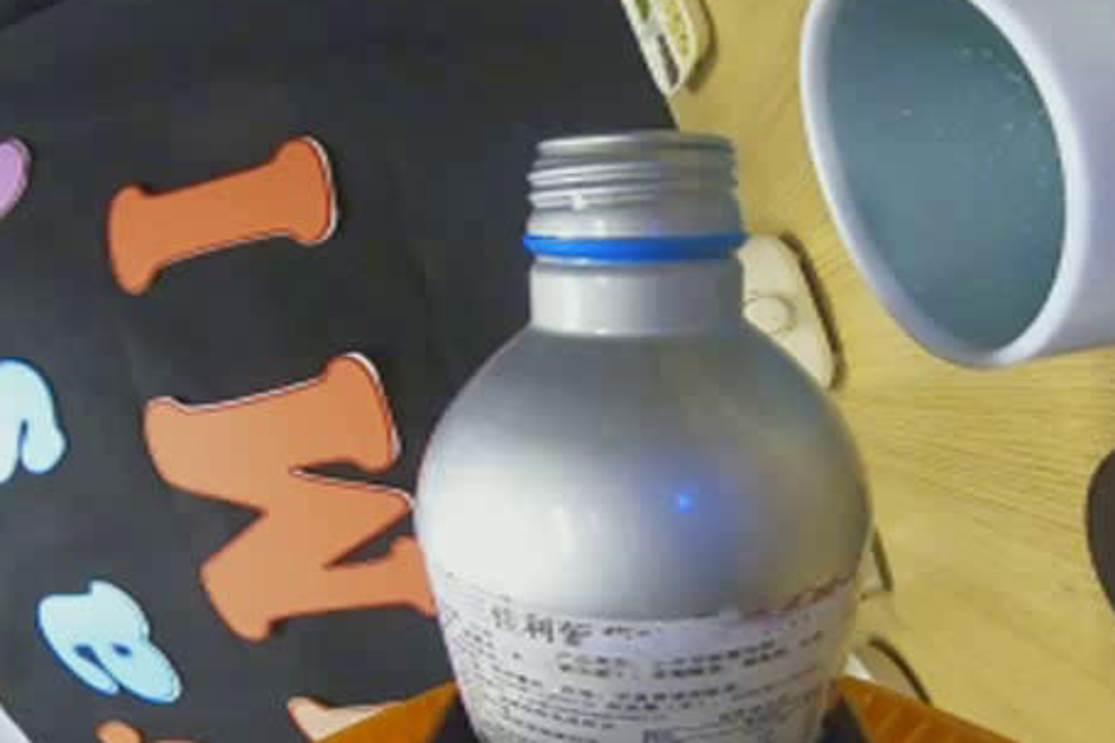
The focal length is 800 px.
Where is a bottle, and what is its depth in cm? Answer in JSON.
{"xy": [639, 477], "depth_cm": 9.2}
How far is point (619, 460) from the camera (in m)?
0.092
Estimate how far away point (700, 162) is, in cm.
9.4
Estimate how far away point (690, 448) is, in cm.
9.3
